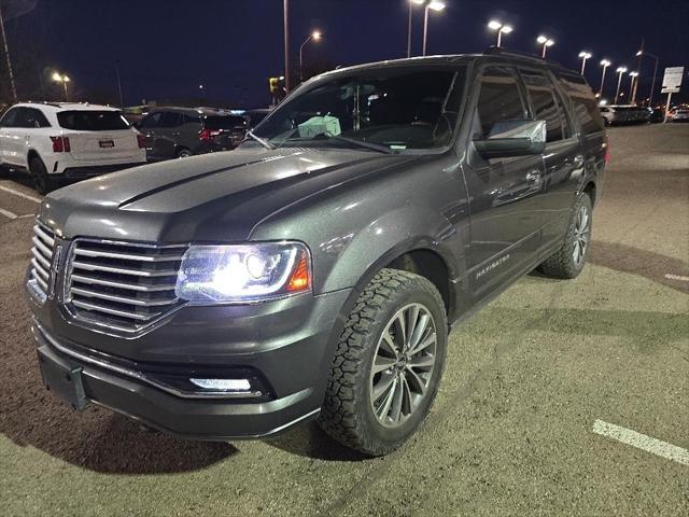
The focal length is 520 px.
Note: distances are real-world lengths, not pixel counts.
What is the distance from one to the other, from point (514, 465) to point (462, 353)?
3.66 feet

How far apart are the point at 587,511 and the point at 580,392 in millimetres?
965

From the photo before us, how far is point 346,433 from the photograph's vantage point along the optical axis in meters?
2.24

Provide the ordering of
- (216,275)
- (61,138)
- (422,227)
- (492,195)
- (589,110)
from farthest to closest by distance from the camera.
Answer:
(61,138) → (589,110) → (492,195) → (422,227) → (216,275)

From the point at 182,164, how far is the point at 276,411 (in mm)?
1570

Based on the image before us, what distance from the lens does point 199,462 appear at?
96.4 inches

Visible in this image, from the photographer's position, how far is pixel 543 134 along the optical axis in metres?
3.02

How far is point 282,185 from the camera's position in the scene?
2230 mm

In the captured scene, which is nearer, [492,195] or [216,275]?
[216,275]

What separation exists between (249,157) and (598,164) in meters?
3.50

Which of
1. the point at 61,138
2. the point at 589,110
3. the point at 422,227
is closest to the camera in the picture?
the point at 422,227

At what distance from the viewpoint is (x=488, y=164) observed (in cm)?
297

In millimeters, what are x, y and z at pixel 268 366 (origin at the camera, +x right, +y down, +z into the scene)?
(-273, 389, 1880)

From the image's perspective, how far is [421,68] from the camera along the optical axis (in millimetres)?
3336

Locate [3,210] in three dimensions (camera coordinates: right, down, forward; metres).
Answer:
(-5.43, -0.76, 8.34)

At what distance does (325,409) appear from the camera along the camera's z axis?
2199 millimetres

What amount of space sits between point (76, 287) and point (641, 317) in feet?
12.6

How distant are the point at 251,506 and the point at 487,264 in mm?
1799

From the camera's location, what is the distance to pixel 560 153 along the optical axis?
156 inches

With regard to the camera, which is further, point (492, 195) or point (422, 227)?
point (492, 195)

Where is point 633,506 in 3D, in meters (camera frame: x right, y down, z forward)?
(1.17, 1.00, 2.11)

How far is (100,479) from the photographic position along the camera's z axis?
2334mm

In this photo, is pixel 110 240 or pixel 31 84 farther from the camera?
pixel 31 84
